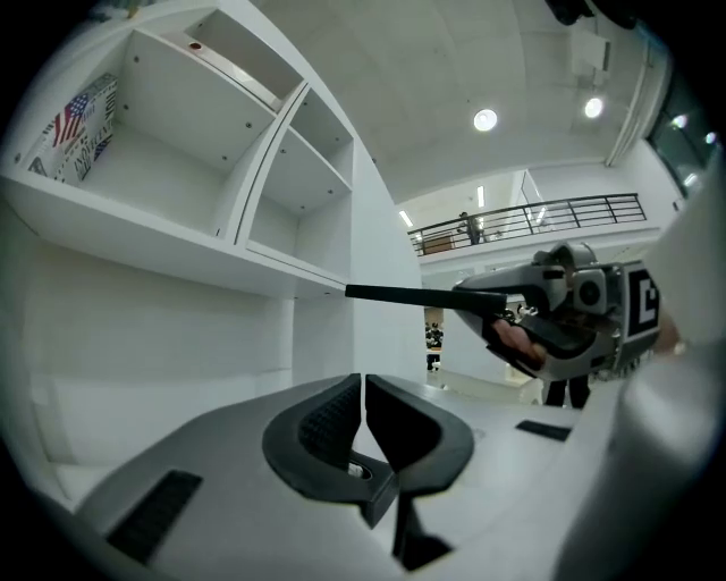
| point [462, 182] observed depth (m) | 4.1 |
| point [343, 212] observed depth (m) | 0.5 |
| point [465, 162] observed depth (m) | 3.6 |
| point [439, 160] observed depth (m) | 3.7 |
